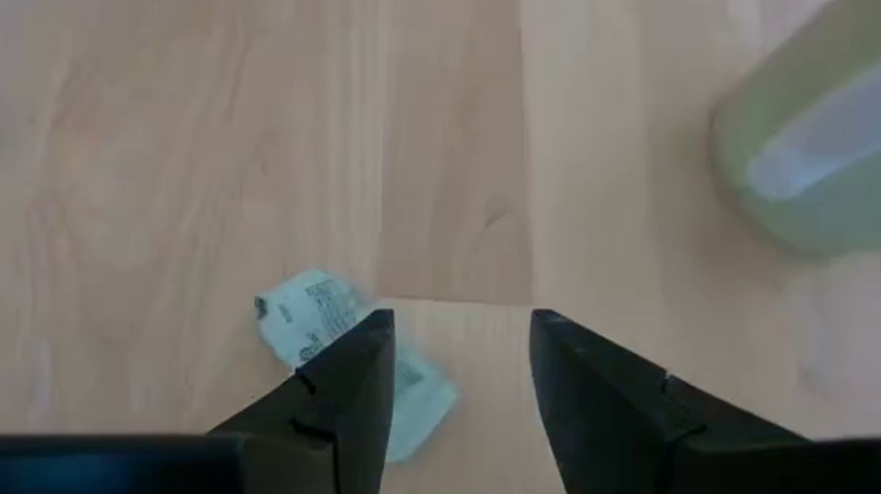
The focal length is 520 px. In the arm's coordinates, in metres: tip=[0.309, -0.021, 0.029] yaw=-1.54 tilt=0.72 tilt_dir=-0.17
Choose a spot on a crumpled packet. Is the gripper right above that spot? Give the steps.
Crumpled packet: at (315, 317)
Where the gripper would land: (423, 353)
Error right in the picture ≈ -0.031 m
Error up in the picture ≈ 0.008 m
Picture right, in the arm's axes = (cos(yaw), sin(yaw)) = (cos(-1.54), sin(-1.54)) = (0.031, -1.000)
Picture up, in the arm's axes = (-sin(yaw), cos(yaw)) = (1.000, 0.031)
Move = error right × picture right + error up × picture up = -0.031 × (0.031, -1.000) + 0.008 × (1.000, 0.031) = (0.007, 0.031) m
Goal = tip + move = (0.309, -0.021) + (0.007, 0.031) = (0.316, 0.010) m
Length of the move = √(0.007² + 0.031²) = 0.032 m
Lined up (within 0.02 m)? 0.032 ≥ 0.02, so no
